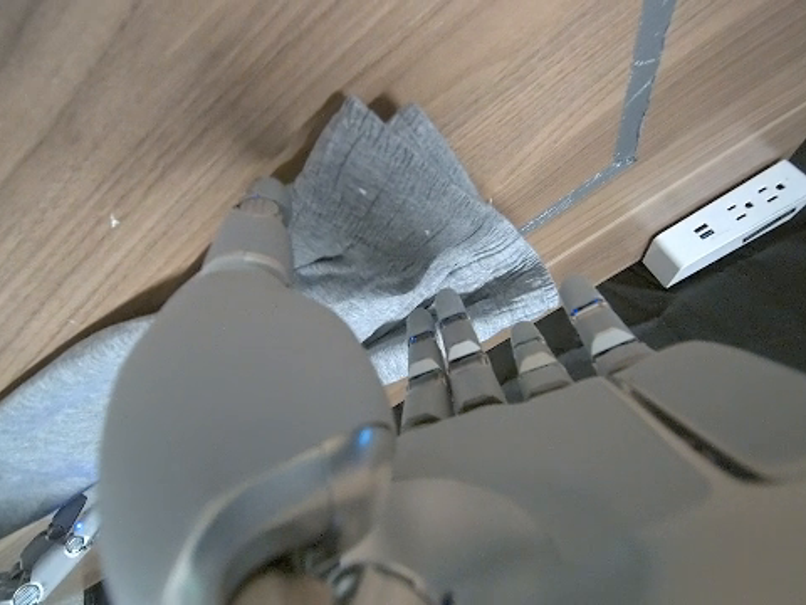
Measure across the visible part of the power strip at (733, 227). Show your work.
Physical size ≈ 5.7 cm
Endpoints: (715, 198), (743, 244)
Apparent size = sqrt((743 - 715)^2 + (244 - 198)^2) = 54 px
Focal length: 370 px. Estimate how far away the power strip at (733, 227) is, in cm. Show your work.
Depth = focal length * physical size / apparent size = 370 * 5.7 / 54 = 39.1 cm
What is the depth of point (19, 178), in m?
0.13
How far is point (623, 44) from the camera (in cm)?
18.5
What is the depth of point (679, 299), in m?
0.47
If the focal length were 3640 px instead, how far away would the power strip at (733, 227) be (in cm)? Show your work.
Depth = focal length * physical size / apparent size = 3640 * 5.7 / 54 = 384.2 cm
